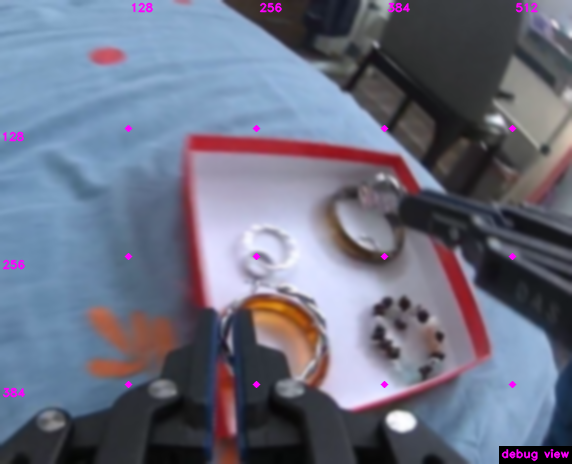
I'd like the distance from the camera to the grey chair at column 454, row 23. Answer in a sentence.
The grey chair at column 454, row 23 sits 742 mm from the camera.
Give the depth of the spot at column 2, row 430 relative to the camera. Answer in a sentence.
In camera coordinates, the spot at column 2, row 430 has a depth of 121 mm.
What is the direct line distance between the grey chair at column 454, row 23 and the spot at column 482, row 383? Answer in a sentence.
As the crow flies, the grey chair at column 454, row 23 to the spot at column 482, row 383 is 862 mm.
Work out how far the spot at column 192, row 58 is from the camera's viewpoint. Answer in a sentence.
In camera coordinates, the spot at column 192, row 58 has a depth of 394 mm.
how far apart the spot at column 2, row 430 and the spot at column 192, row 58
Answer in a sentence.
Measured in 3D, the distance from the spot at column 2, row 430 to the spot at column 192, row 58 is 421 mm.
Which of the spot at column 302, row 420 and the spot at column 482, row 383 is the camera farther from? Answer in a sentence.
Out of the spot at column 302, row 420 and the spot at column 482, row 383, the one further from the camera is the spot at column 482, row 383.
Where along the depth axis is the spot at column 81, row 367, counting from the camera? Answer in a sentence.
The spot at column 81, row 367 is at a depth of 161 mm.
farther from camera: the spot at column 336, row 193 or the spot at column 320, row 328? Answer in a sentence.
Depth comparison of the spot at column 336, row 193 and the spot at column 320, row 328: the farther is the spot at column 336, row 193.
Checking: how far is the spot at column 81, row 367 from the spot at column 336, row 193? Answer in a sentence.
The distance of the spot at column 81, row 367 from the spot at column 336, row 193 is about 236 mm.
